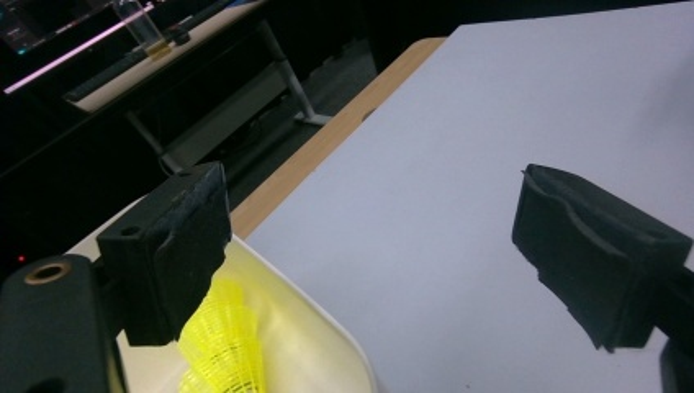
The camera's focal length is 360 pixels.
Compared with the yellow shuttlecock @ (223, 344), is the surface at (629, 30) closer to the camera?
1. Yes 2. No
2
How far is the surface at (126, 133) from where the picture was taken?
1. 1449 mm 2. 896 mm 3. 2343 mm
1
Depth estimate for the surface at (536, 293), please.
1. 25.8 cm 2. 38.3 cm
1
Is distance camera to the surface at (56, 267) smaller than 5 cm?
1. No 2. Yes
1
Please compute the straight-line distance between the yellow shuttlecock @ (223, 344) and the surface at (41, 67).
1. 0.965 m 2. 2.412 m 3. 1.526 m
3
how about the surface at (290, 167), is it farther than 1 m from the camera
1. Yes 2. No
2
